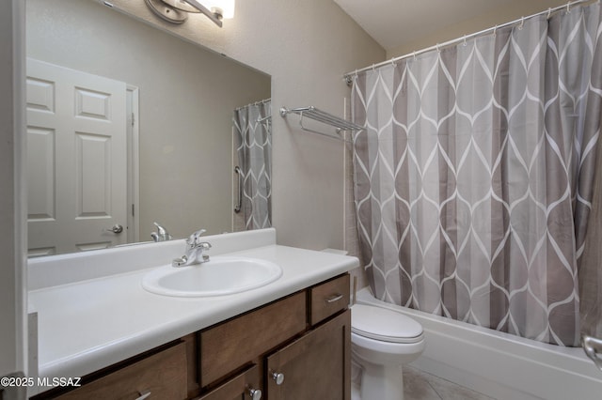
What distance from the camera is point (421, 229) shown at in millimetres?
1776

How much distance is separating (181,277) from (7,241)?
741 mm

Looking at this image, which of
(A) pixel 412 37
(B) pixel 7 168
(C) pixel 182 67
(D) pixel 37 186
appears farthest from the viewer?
(A) pixel 412 37

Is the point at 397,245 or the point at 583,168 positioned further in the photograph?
the point at 397,245

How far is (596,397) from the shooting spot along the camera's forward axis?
49.3 inches

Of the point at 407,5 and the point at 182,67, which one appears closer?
the point at 182,67

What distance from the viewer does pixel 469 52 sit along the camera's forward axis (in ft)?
5.23

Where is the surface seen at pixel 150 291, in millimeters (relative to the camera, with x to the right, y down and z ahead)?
(-395, 241, 727)

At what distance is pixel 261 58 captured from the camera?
1.39 metres

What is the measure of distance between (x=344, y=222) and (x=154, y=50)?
1.51m

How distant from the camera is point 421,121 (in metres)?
1.75

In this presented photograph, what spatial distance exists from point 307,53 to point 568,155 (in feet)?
4.81

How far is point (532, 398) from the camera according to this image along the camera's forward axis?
1401 mm

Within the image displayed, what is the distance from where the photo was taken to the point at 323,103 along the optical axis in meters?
1.83

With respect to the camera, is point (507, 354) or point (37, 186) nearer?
point (37, 186)

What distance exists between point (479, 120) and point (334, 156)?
873 millimetres

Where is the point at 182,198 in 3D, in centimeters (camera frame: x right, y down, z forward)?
(-48, -1, 110)

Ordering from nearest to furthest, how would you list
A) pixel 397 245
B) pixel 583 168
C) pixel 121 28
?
pixel 121 28
pixel 583 168
pixel 397 245

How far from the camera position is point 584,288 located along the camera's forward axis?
1.37 meters

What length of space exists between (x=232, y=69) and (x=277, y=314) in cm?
108

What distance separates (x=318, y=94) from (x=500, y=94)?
102 centimetres

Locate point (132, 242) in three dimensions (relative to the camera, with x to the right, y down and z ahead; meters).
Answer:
(-0.58, 0.15, 0.96)

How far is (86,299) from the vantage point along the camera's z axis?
0.69 meters
